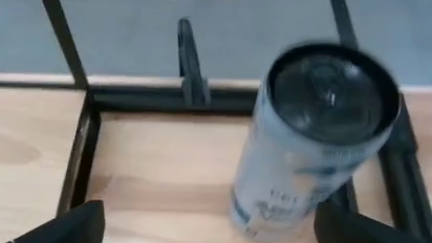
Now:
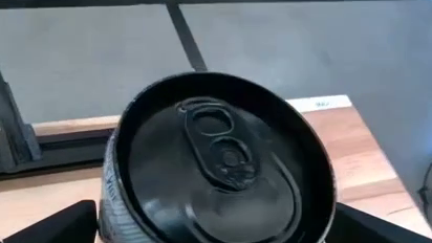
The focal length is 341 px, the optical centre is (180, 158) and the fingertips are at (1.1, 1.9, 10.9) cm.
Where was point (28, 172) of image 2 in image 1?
[200, 112]
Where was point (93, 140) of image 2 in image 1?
[245, 96]
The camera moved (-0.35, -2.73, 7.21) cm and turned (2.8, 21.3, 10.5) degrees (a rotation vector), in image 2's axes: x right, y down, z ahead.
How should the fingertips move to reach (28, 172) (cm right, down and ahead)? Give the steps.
Match in image 1: (200, 112)
Lens distortion: small
Corrected for the turn = (200, 112) rotated by (-2.8, -21.3, -10.5) degrees = (63, 136)
Disparity in y = 136 - 172 = -36 px
Pixels from centre = 136 - 158 = -22 px
Depth = (focal length * move down - pixels from centre * move ahead) / disparity = (341 * (-2.73) - (-22) * 7.21) / (-36) = (-930.93 - (-158.62)) / (-36) = -772.31 / (-36) = 21.5 cm
Right of the camera = (x - centre x) * depth / focal length = (28 - 180) * 21.5 / 341 = -9.6 cm
Down from the camera = (y - centre y) * depth / focal length = (172 - 158) * 21.5 / 341 = 0.9 cm
From the fingertips = (right, down, depth) - fingertips = (-9.6, 0.9, 21.5) - (1.1, 1.9, 10.9) = (-10.7, -1.0, 10.6) cm
Between the fingers? no
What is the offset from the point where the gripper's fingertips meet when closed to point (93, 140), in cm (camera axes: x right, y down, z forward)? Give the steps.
Match in image 1: (245, 96)
Lens distortion: small
Corrected for the turn = (245, 96) rotated by (-2.8, -21.3, -10.5) degrees = (107, 114)
Disparity in y = 114 - 140 = -26 px
Pixels from centre = 114 - 158 = -44 px
Depth = (focal length * move down - pixels from centre * move ahead) / disparity = (341 * (-2.73) - (-44) * 7.21) / (-26) = (-930.93 - (-317.24)) / (-26) = -613.69 / (-26) = 23.6 cm
Right of the camera = (x - centre x) * depth / focal length = (93 - 180) * 23.6 / 341 = -6.0 cm
Down from the camera = (y - centre y) * depth / focal length = (140 - 158) * 23.6 / 341 = -1.2 cm
From the fingertips = (right, down, depth) - fingertips = (-6.0, -1.2, 23.6) - (1.1, 1.9, 10.9) = (-7.1, -3.1, 12.7) cm
Between the fingers? no
